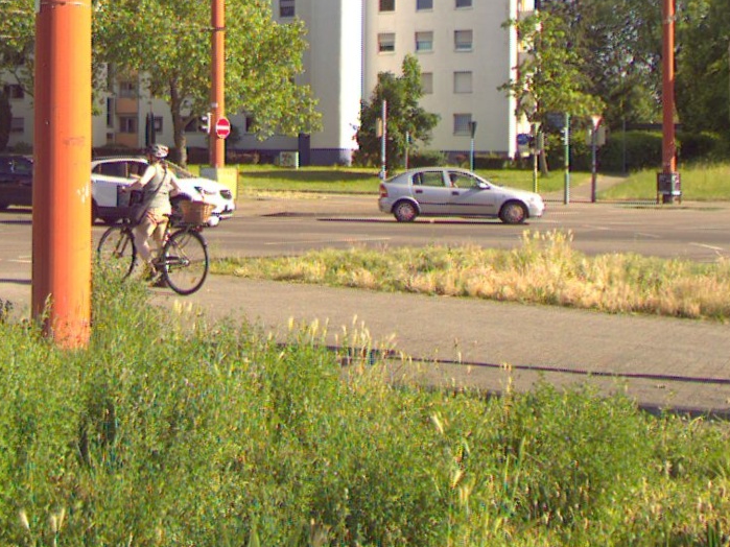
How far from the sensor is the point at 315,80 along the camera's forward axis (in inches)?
2807

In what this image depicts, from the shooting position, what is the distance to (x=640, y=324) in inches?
393

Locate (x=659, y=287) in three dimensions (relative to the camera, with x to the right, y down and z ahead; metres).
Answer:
(2.91, 0.09, 11.69)

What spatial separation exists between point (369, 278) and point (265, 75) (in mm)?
41711

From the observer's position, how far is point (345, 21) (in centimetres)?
7084

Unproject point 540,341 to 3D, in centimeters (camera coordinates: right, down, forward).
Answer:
(135, 50, 898)

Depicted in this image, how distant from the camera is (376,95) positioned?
61749 mm

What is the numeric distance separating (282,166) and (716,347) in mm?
55328

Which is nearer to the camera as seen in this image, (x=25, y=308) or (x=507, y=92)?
(x=25, y=308)

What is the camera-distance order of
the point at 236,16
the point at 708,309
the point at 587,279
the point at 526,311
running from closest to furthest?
the point at 526,311 → the point at 708,309 → the point at 587,279 → the point at 236,16

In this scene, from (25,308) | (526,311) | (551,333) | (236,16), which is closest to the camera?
(25,308)

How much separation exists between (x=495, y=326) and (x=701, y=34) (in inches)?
3076

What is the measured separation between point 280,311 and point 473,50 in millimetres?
65089

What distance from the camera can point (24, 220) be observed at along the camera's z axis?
24.5 feet

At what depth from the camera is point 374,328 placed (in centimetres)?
919

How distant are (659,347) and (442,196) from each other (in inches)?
723

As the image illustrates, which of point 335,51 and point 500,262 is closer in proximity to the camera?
point 500,262

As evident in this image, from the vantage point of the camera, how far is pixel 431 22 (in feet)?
240

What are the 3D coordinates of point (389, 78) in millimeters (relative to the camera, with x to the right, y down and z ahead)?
(1374, -10861, 61095)

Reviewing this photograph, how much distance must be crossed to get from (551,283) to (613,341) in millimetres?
3303

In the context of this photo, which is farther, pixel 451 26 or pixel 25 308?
pixel 451 26

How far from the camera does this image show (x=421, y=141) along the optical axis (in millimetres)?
69122

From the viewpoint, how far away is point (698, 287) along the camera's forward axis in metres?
11.7
